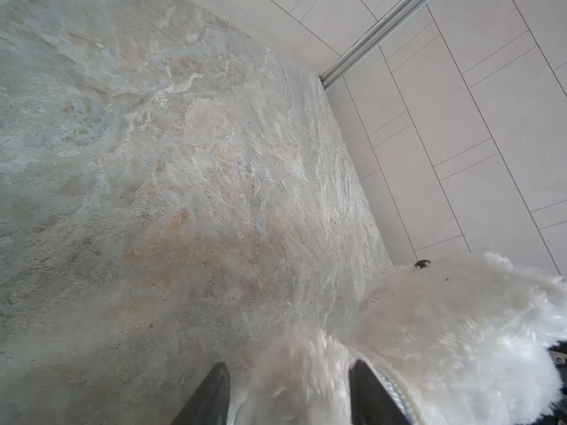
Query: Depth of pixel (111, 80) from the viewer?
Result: 33.5 centimetres
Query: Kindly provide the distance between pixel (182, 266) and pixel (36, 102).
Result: 20.3 centimetres
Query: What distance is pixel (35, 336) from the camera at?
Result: 20.7 centimetres
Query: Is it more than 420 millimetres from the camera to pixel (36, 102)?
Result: Nope
